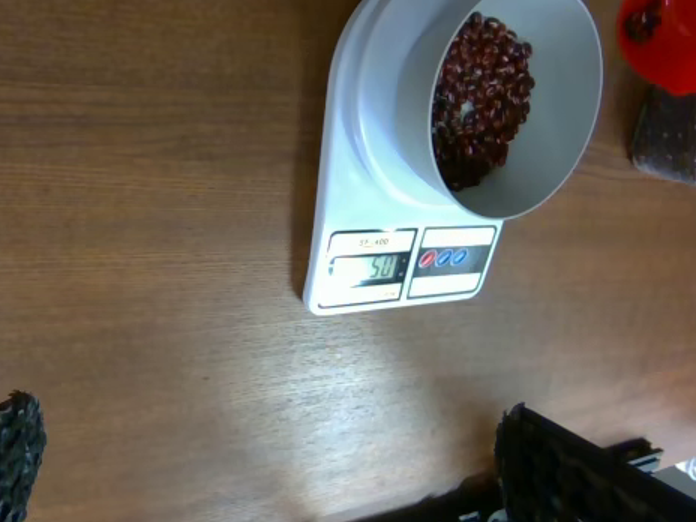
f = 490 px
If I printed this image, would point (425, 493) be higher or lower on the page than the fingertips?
lower
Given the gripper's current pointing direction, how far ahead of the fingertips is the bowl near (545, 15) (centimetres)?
~22.0 cm
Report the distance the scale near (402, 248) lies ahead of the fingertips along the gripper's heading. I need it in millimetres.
~230 mm
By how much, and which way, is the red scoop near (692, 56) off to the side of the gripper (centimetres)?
right 17.0 cm
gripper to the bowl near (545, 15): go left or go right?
right
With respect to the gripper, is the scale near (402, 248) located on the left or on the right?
right
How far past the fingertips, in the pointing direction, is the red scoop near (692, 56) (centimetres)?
~14.4 cm
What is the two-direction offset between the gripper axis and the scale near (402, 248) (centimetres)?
right 8.5 cm; down 6.7 cm
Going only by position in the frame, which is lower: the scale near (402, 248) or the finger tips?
the finger tips
